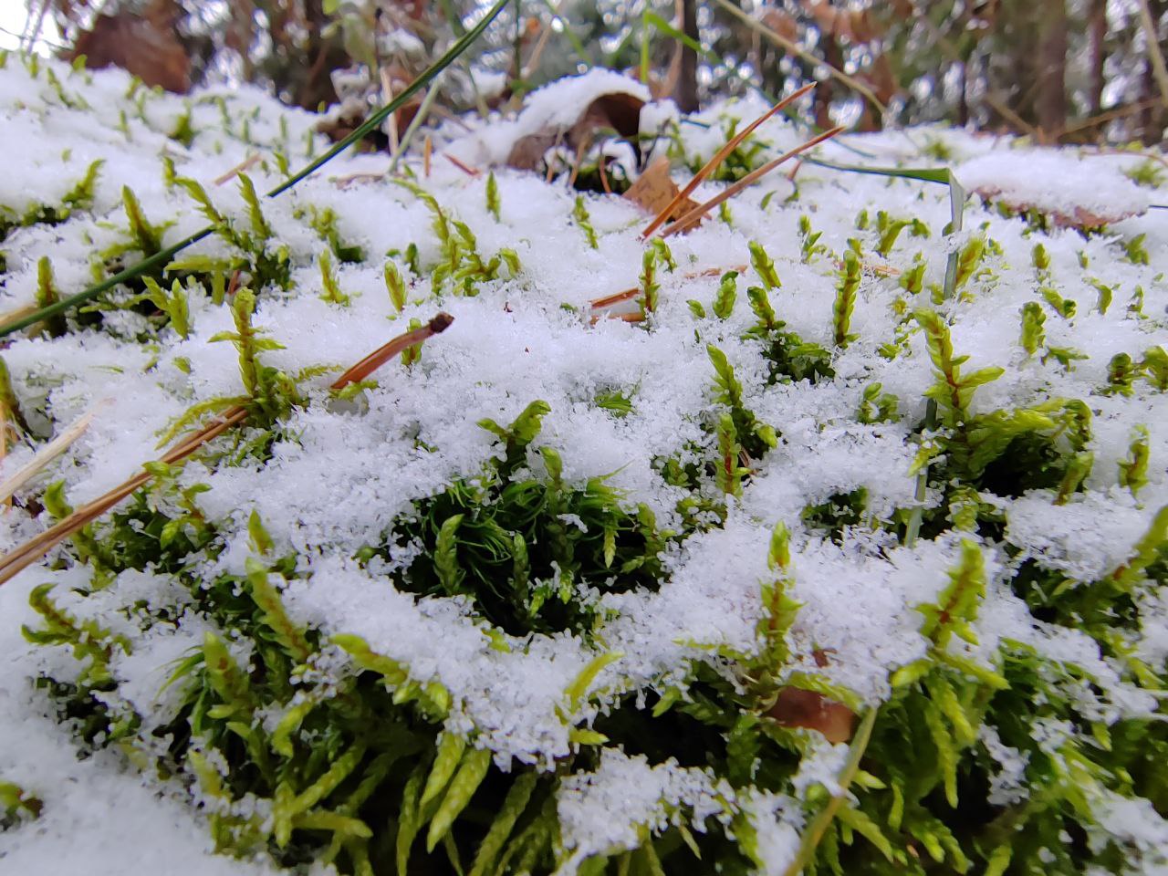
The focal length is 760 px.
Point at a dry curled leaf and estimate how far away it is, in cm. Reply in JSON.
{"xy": [582, 130], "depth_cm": 16.5}
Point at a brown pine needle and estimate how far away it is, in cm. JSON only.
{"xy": [743, 183], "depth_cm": 13.3}
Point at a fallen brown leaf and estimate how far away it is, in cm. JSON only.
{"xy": [814, 714], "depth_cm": 8.0}
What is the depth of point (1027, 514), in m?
0.087
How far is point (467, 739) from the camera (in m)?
0.077
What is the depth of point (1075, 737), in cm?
7.9
